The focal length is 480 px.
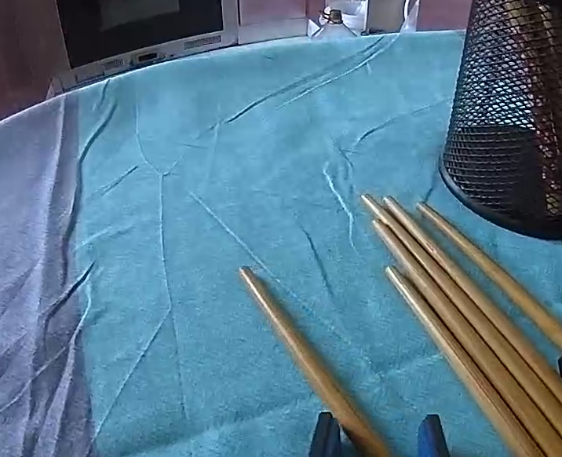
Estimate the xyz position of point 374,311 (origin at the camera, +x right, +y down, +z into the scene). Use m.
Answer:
(0.030, 0.027, 0.152)

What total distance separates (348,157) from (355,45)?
4.90 inches

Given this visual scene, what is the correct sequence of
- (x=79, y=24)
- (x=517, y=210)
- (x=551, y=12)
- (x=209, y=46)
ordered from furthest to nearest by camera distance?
(x=209, y=46)
(x=79, y=24)
(x=517, y=210)
(x=551, y=12)

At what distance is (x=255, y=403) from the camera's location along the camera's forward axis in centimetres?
13.1

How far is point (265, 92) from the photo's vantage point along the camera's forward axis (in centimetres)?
26.5

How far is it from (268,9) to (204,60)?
219.4cm

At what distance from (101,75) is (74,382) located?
2382 millimetres

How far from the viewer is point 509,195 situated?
6.76 inches

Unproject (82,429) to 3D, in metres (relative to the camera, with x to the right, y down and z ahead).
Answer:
(-0.062, 0.056, 0.127)

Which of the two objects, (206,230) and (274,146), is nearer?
(206,230)

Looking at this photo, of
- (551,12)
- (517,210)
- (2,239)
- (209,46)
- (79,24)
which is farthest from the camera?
(209,46)

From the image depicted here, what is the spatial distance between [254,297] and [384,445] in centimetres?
6.5

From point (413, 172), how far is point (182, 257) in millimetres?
105

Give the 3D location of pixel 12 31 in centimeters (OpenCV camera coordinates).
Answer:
(-110.2, -82.0, 161.0)

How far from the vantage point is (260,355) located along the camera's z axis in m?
0.14

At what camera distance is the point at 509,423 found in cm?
11.4

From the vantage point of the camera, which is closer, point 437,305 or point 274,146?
point 437,305

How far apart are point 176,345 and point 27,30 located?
2.30 meters

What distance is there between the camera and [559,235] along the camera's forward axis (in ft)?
0.56

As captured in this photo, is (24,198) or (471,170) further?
(24,198)

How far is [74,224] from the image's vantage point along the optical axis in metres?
0.20

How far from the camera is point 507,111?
0.16 metres

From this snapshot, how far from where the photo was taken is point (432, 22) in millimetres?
1246
